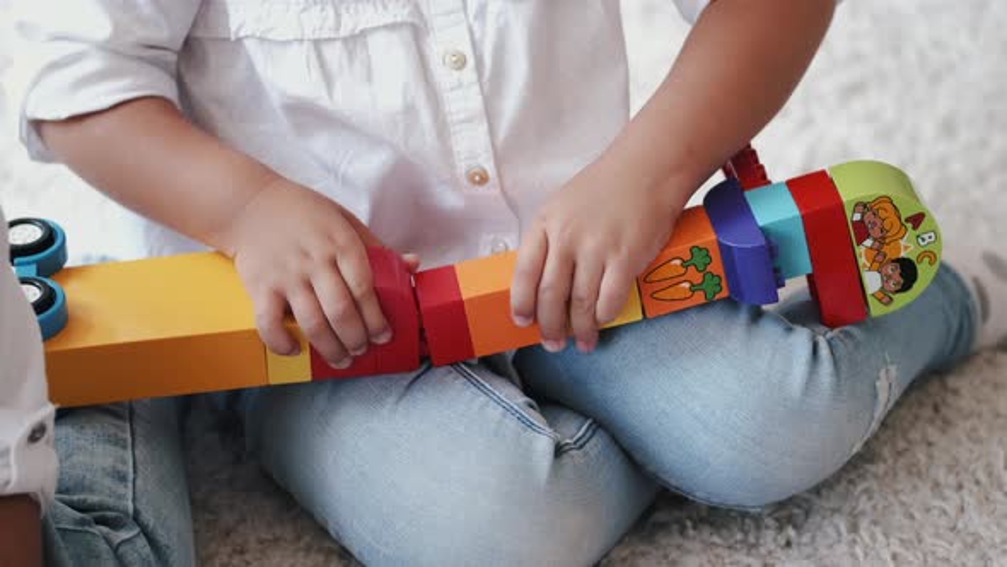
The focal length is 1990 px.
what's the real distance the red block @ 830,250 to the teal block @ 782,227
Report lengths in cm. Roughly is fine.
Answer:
about 2 centimetres
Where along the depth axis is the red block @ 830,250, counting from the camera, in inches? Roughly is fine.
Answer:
about 32 inches
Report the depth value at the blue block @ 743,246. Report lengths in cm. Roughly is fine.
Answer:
about 81 centimetres
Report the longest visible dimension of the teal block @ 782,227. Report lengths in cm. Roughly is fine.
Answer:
about 4 centimetres
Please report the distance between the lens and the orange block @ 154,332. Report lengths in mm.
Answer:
about 812 millimetres
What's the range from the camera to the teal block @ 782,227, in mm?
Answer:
about 814 millimetres
